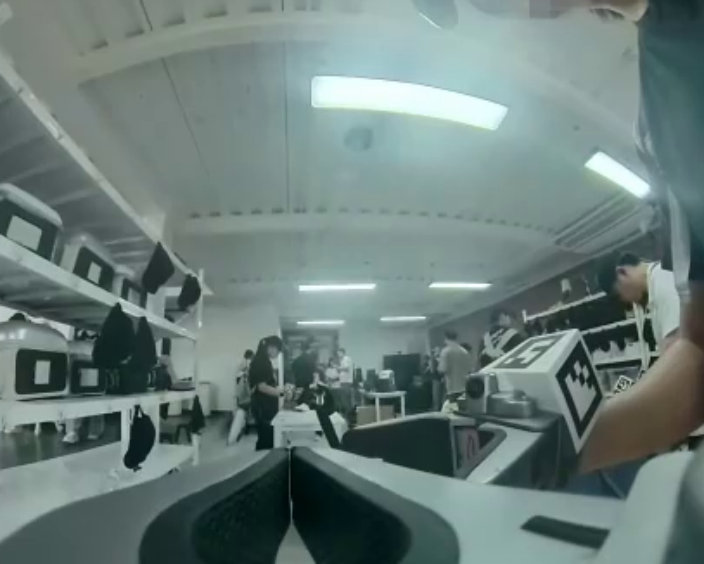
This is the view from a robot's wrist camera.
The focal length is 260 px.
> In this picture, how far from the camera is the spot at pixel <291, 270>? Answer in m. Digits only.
4.19
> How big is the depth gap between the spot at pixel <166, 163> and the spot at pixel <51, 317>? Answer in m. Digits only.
1.01
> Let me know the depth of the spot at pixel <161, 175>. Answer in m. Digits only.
1.90
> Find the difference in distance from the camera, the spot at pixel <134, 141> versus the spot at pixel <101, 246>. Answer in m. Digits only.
0.70
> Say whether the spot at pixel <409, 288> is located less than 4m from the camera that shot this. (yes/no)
no
